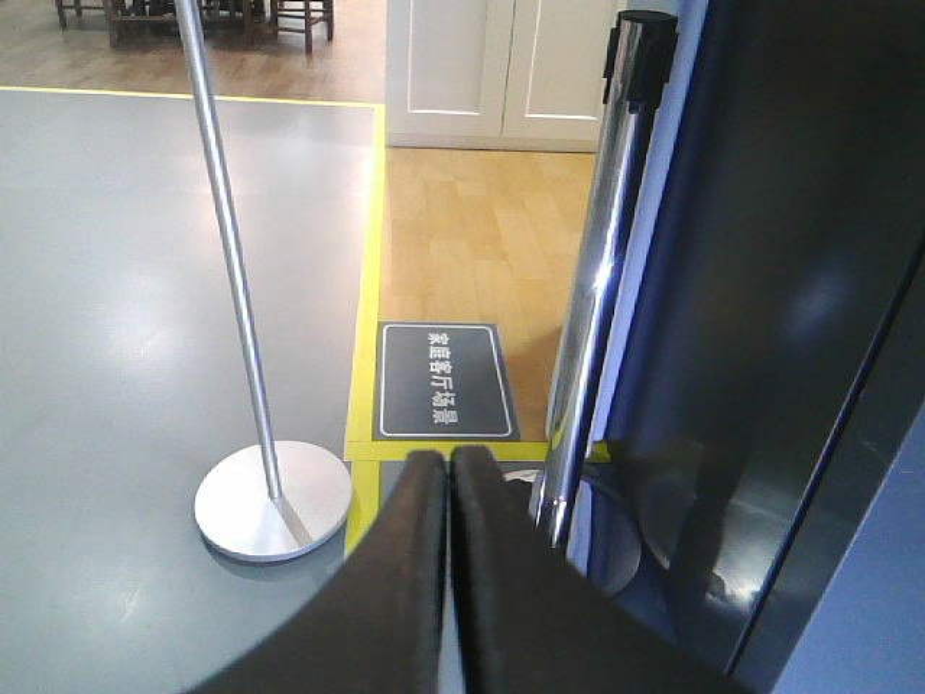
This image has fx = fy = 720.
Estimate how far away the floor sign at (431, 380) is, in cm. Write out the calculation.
Real span ≈ 29.6 cm
Opposite edges: (377, 380), (506, 380)
Span in the image = 506 - 377 = 129 px
Distance from the camera = focal length · real span / span in the image = 720 · 29.6 / 129 = 165.2 cm
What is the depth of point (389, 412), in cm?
154.0
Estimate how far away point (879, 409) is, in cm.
64.8
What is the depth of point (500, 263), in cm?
216.4
